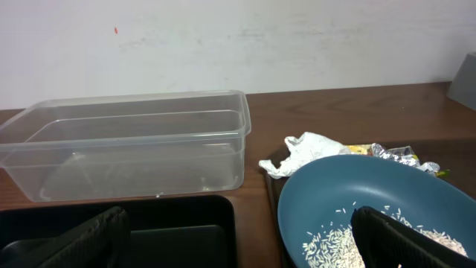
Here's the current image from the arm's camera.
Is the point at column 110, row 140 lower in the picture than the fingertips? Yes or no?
no
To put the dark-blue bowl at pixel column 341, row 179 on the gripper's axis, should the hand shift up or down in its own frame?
down
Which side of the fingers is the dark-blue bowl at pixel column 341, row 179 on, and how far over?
13.0 centimetres to the right
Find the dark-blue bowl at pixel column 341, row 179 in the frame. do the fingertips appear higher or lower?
lower
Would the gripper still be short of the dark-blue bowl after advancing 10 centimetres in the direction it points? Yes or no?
yes
